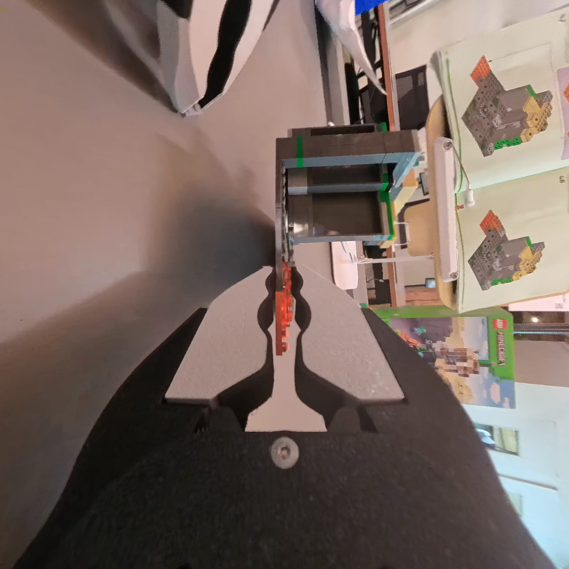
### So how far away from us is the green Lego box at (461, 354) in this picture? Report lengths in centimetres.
48.2 cm

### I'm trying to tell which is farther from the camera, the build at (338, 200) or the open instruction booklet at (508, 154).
the open instruction booklet

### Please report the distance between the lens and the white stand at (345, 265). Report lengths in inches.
17.6 in

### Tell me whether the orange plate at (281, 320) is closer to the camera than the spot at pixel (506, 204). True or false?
true

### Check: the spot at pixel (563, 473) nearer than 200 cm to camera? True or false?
false

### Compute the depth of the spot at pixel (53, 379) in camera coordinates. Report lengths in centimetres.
9.4 cm

